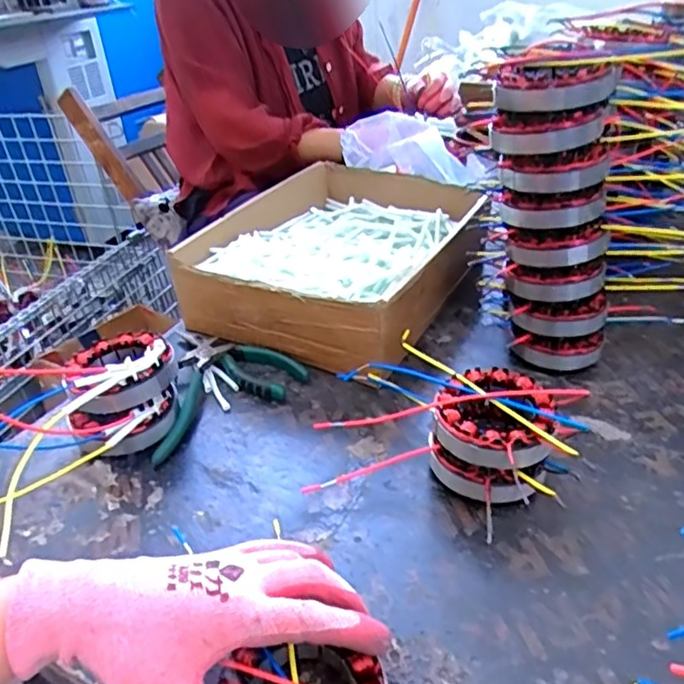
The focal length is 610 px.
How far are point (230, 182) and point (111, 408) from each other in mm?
703

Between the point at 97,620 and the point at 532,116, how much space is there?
43.6 cm

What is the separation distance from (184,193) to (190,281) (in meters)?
0.598

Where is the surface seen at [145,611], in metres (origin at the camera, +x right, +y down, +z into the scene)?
(-0.093, 0.128, 0.288)

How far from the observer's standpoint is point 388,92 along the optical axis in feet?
3.560

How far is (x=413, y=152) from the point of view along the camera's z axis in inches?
30.28

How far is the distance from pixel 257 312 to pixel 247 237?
0.415 ft

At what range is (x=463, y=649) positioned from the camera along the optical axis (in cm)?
35.3

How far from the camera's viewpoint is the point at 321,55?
1.041m

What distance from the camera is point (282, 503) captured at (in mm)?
446

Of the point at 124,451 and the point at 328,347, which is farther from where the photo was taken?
the point at 328,347

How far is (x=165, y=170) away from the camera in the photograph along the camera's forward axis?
4.321 ft

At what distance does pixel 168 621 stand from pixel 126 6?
1813 mm

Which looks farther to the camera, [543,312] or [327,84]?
[327,84]

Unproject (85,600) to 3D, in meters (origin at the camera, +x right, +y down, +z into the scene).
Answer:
(-0.120, 0.121, 0.285)

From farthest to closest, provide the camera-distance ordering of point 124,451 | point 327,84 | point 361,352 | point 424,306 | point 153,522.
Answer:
1. point 327,84
2. point 424,306
3. point 361,352
4. point 124,451
5. point 153,522

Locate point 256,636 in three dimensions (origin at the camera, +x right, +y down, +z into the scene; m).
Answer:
(-0.042, 0.145, 0.298)

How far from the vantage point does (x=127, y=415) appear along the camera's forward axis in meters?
0.470

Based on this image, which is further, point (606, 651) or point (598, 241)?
point (598, 241)

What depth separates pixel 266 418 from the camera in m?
0.525

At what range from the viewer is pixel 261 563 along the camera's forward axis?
13.06 inches

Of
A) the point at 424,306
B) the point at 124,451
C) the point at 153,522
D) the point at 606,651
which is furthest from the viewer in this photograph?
the point at 424,306

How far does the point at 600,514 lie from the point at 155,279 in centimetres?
118.1
